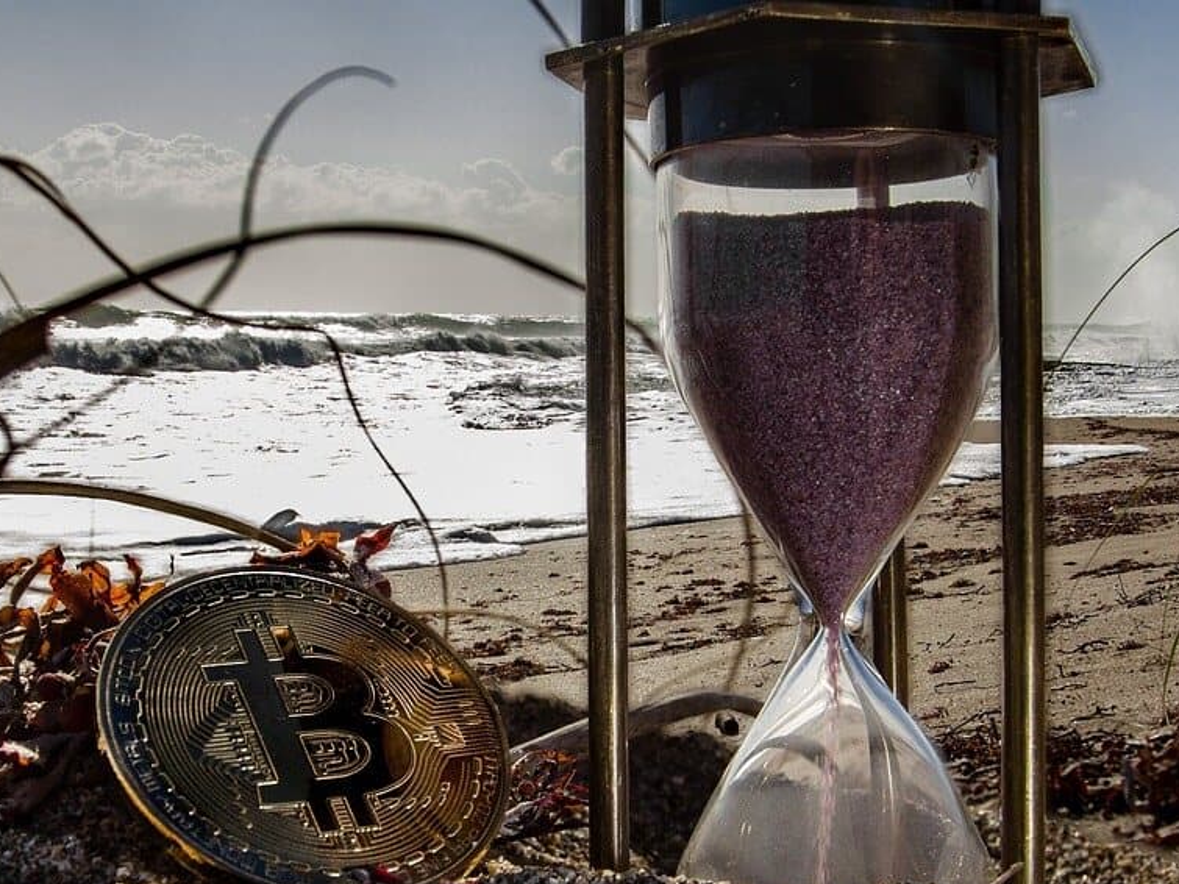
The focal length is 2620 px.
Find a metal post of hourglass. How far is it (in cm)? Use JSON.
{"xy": [1023, 488], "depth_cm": 24.0}
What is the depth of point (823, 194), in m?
0.25
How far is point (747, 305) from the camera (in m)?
0.25
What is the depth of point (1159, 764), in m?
0.31
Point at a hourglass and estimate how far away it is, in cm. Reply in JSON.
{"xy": [833, 466], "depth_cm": 24.8}
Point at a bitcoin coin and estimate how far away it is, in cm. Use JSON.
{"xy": [302, 731], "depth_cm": 24.4}
